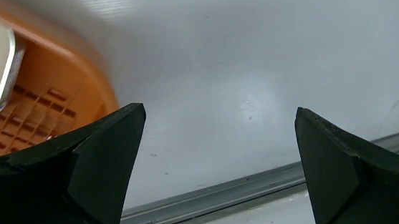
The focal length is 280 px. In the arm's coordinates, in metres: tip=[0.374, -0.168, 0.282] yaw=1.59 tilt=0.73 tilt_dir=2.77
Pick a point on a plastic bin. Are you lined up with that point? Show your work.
Plastic bin: pixel (65, 70)
Where the gripper would land if it went straight down: (165, 52)
Gap right in the picture ≈ -0.124 m
Gap up in the picture ≈ -0.017 m
Picture right, in the arm's axes = (cos(yaw), sin(yaw)) = (cos(1.59), sin(1.59)) = (-0.019, 1.000)
Picture up, in the arm's axes = (-sin(yaw), cos(yaw)) = (-1.000, -0.019)
Move = gap right × picture right + gap up × picture up = -0.124 × (-0.019, 1.000) + (-0.017) × (-1.000, -0.019) = (0.019, -0.124) m
Goal = tip + move = (0.374, -0.168) + (0.019, -0.124) = (0.393, -0.292) m
Length of the move = √(0.019² + (-0.124)²) = 0.125 m
Lined up (within 0.02 m)? 0.125 ≥ 0.02, so no
